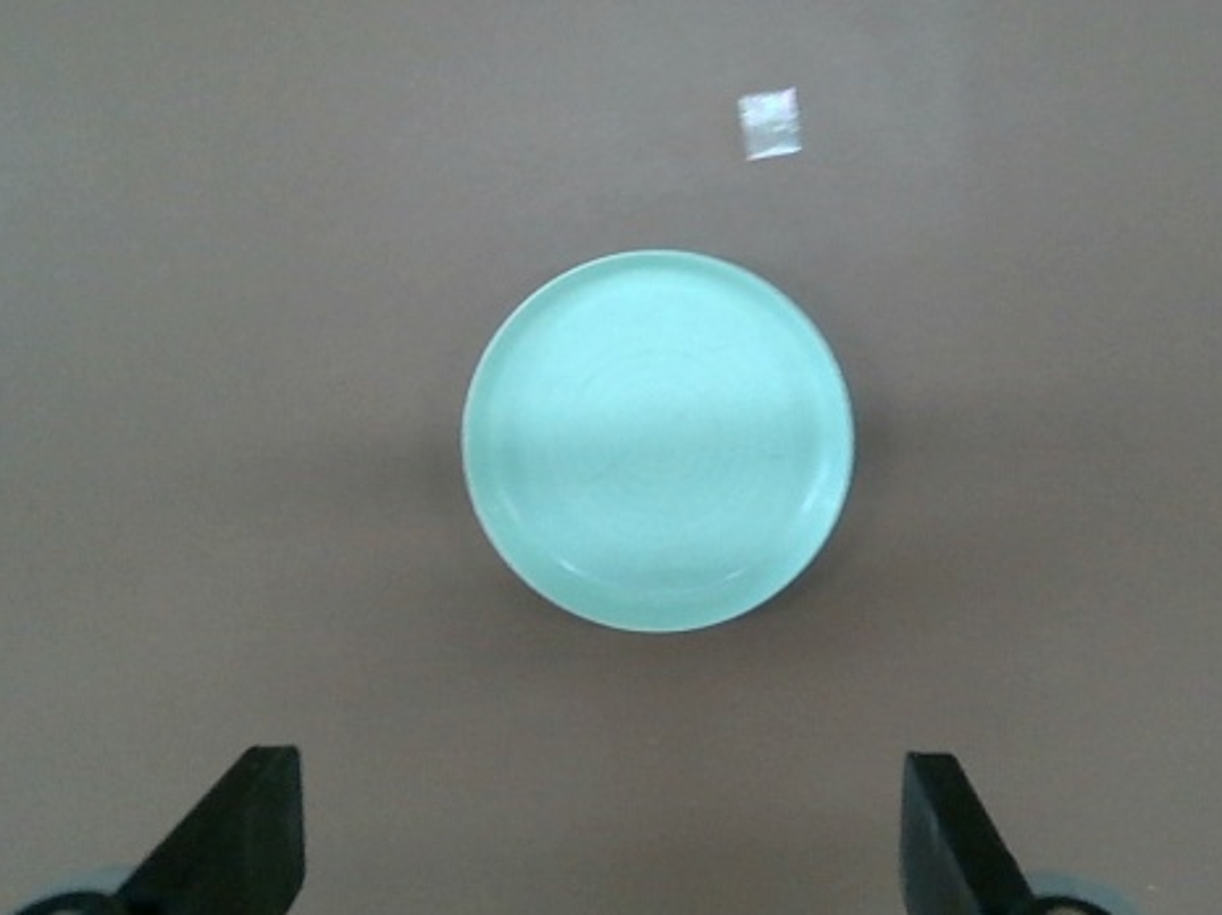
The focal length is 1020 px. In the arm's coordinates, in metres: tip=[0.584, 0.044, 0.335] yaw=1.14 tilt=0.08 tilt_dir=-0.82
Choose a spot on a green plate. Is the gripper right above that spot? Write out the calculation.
Green plate: pixel (658, 443)
Going straight down, the gripper lands at: (669, 408)
Offset right in the image ≈ -0.005 m
Offset up in the image ≈ -0.017 m
Image right, in the arm's axes = (cos(yaw), sin(yaw)) = (cos(1.14), sin(1.14)) = (0.418, 0.909)
Image up, in the arm's axes = (-sin(yaw), cos(yaw)) = (-0.909, 0.418)
Move = offset right × image right + offset up × image up = -0.005 × (0.418, 0.909) + (-0.017) × (-0.909, 0.418) = (0.013, -0.012) m
Target = tip + move = (0.584, 0.044) + (0.013, -0.012) = (0.597, 0.032) m
Length of the move = √(0.013² + (-0.012)²) = 0.018 m
Lined up (within 0.02 m)? 0.018 < 0.02, so yes
